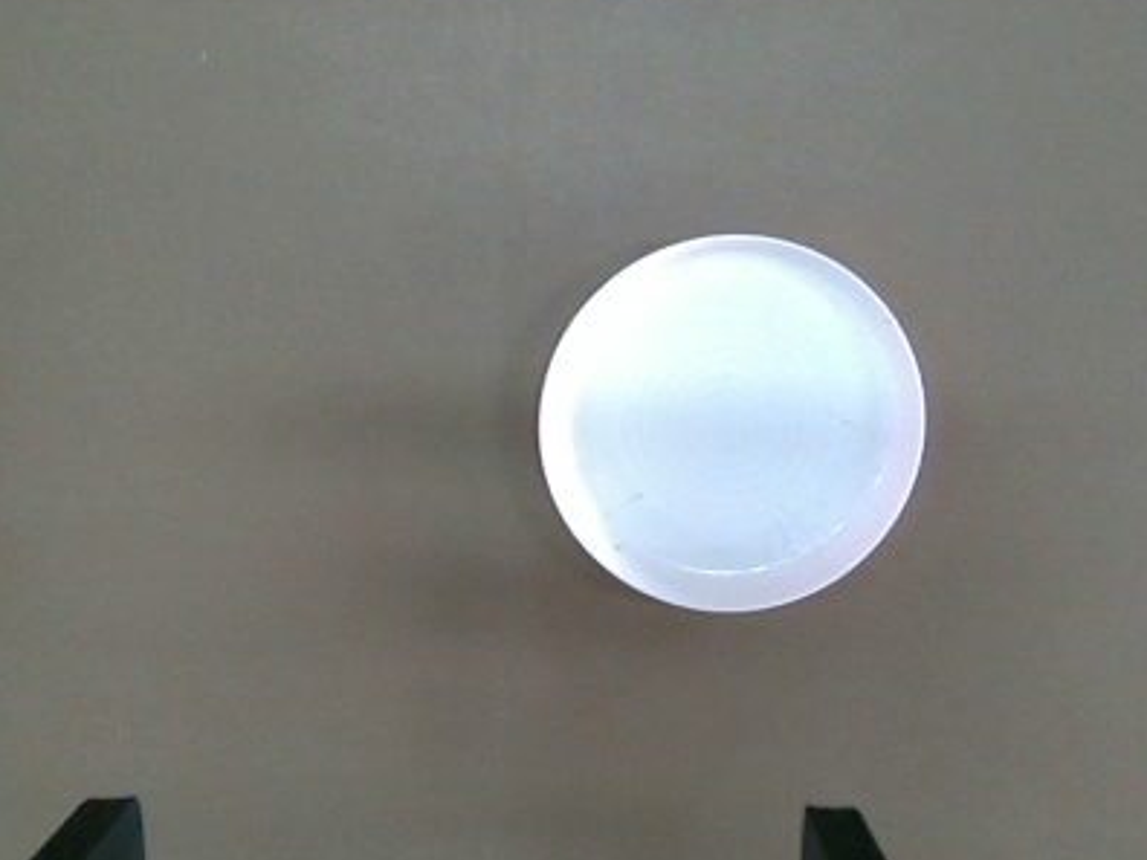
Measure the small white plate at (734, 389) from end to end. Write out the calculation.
Physical size ≈ 18.6 cm
Edge pixels: (540, 422), (922, 422)
Apparent size = 922 - 540 = 382 px
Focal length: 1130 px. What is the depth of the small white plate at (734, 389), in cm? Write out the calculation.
Distance from the camera = focal length * physical size / apparent size = 1130 * 18.6 / 382 = 55.0 cm
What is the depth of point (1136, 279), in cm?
53.7
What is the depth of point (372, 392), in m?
0.562
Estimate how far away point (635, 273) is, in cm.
53.9
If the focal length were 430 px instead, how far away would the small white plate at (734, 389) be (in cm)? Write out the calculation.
Distance from the camera = focal length * physical size / apparent size = 430 * 18.6 / 382 = 20.9 cm
